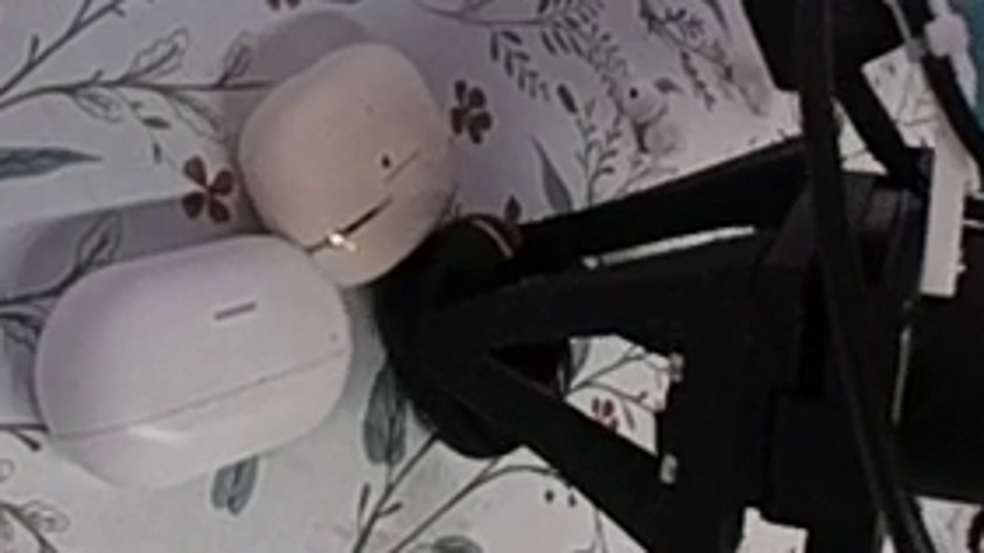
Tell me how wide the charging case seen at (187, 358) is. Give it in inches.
1.5 inches

